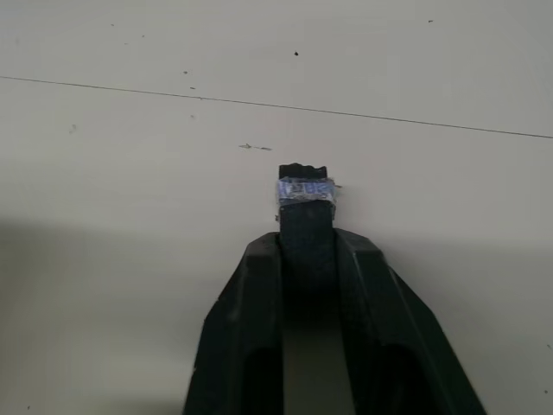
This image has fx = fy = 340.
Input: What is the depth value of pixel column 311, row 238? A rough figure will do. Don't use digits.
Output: Nine centimetres.
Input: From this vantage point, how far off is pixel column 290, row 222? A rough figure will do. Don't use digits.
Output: Nine centimetres.
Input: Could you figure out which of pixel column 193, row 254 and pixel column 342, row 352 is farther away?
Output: Pixel column 193, row 254.
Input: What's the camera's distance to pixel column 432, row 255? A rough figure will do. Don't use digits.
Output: Eleven centimetres.
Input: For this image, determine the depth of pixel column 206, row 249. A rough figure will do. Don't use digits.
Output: Eleven centimetres.
